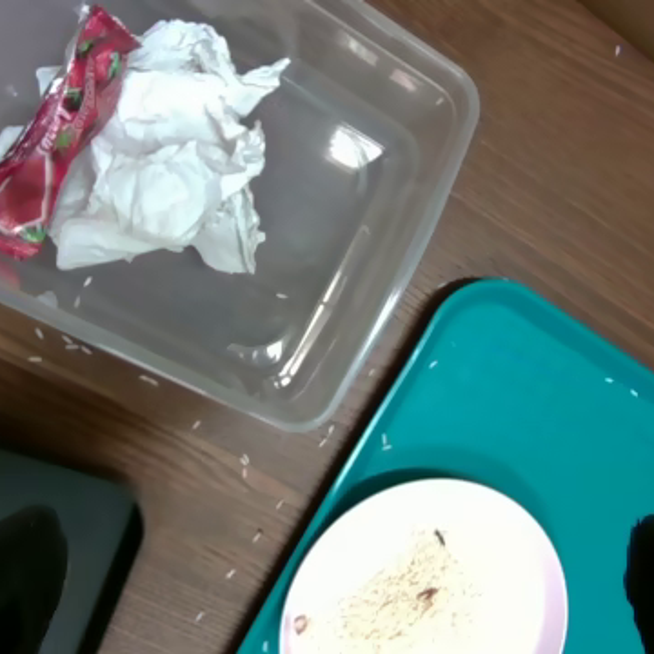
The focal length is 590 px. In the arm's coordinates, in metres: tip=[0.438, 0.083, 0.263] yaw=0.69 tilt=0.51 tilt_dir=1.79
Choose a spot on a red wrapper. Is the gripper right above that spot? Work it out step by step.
Red wrapper: at (39, 146)
Spot straight below the gripper: (249, 398)
Gap right in the picture ≈ -0.096 m
Gap up in the picture ≈ 0.115 m
Picture right, in the arm's axes = (cos(yaw), sin(yaw)) = (cos(0.69), sin(0.69)) = (0.771, 0.637)
Picture up, in the arm's axes = (-sin(yaw), cos(yaw)) = (-0.637, 0.771)
Move = gap right × picture right + gap up × picture up = -0.096 × (0.771, 0.637) + 0.115 × (-0.637, 0.771) = (-0.147, 0.028) m
Target = tip + move = (0.438, 0.083) + (-0.147, 0.028) = (0.291, 0.111) m
Length of the move = √((-0.147)² + 0.028²) = 0.150 m
Lined up (within 0.02 m)? 0.150 ≥ 0.02, so no
